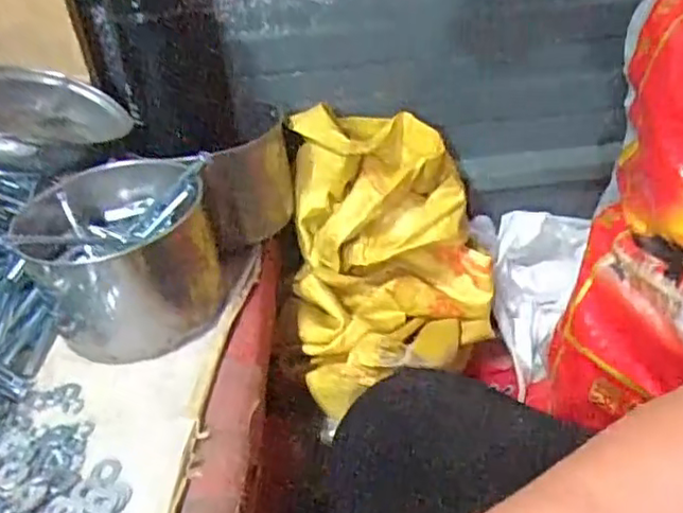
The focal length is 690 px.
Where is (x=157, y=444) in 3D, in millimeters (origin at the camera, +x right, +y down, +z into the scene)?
(-112, 115, 424)

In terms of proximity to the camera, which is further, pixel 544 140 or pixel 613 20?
pixel 544 140

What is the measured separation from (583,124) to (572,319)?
0.23 metres

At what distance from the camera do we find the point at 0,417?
0.45 meters

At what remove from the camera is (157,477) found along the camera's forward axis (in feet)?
1.33

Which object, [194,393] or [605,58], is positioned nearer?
[194,393]

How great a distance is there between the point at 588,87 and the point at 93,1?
0.45m

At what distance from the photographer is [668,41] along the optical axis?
50.3cm

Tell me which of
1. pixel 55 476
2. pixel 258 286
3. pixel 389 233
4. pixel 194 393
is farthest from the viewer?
pixel 389 233

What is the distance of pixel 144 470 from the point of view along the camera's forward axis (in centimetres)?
41.0

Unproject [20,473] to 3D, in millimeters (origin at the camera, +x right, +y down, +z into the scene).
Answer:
(-188, 127, 408)

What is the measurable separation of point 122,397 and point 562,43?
1.599 feet

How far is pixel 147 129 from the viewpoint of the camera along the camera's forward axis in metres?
0.57

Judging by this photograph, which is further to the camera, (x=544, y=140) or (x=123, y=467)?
(x=544, y=140)

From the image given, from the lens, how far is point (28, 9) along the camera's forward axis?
0.56m

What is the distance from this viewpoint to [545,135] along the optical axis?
706 millimetres

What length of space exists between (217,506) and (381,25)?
16.73 inches

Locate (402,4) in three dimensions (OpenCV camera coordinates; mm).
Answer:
(53, -218, 602)

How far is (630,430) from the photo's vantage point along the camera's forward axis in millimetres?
336

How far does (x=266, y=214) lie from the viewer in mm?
593

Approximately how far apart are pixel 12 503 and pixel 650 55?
516 millimetres

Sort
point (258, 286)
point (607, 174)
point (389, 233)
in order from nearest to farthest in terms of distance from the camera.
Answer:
point (258, 286) → point (389, 233) → point (607, 174)

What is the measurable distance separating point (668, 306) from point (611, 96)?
269 millimetres
